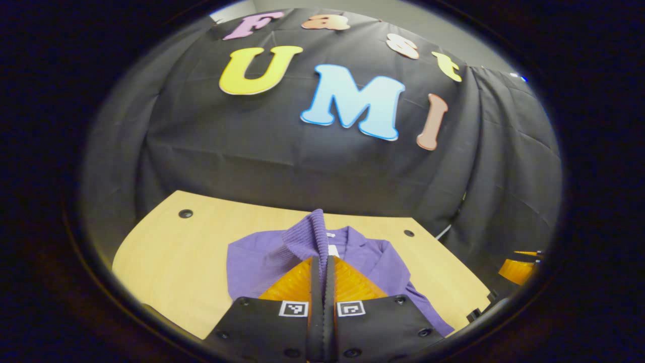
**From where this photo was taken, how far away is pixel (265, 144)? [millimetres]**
Roughly 563 millimetres.

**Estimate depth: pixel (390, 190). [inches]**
Roughly 25.7 inches.

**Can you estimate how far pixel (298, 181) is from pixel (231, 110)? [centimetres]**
Roughly 44.2 centimetres.

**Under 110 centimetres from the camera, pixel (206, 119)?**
Yep.

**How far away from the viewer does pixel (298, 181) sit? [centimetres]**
Roughly 61.3 centimetres.

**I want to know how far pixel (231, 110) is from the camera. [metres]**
Roughly 0.517 metres.

